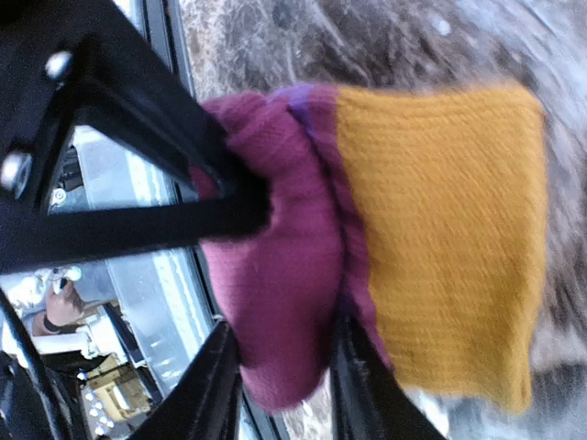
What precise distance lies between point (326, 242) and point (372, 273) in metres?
0.014

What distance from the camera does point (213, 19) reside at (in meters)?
0.104

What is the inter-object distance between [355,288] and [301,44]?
69 mm

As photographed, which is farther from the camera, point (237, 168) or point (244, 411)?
point (244, 411)

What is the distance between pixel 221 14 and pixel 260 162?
0.072 metres

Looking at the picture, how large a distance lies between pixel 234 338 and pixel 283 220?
1.30 inches

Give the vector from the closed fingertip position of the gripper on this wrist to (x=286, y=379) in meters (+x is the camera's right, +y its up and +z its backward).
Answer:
(-0.001, -0.012, 0.004)

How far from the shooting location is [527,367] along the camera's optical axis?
0.054 m

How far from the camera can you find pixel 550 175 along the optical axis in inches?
1.73

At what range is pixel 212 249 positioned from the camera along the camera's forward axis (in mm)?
81

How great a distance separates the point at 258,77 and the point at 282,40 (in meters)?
0.016

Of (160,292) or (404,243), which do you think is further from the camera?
(160,292)

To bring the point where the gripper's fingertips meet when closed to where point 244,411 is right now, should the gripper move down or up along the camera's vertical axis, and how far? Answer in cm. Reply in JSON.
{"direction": "down", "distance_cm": 11.1}

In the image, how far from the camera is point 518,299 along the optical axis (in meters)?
0.053

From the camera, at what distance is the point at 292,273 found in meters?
0.075

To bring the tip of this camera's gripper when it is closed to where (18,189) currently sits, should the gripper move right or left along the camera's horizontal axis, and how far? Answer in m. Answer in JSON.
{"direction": "left", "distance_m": 0.050}

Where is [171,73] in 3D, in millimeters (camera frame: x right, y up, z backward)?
(-25, 33, -63)

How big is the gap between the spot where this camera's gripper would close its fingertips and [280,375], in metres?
0.012

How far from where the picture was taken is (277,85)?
0.090 m

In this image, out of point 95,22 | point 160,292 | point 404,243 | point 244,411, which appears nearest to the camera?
point 95,22

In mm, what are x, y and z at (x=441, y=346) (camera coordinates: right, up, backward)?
(38, -31, -66)

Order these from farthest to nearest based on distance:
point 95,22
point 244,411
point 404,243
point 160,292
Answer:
point 160,292, point 244,411, point 404,243, point 95,22

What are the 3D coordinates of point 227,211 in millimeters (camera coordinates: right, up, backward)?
(-14, 2, -74)

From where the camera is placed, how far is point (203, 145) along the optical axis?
0.227 ft

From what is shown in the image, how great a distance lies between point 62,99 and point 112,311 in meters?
0.895

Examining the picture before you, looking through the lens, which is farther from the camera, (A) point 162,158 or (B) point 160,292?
(B) point 160,292

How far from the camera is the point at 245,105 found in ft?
0.239
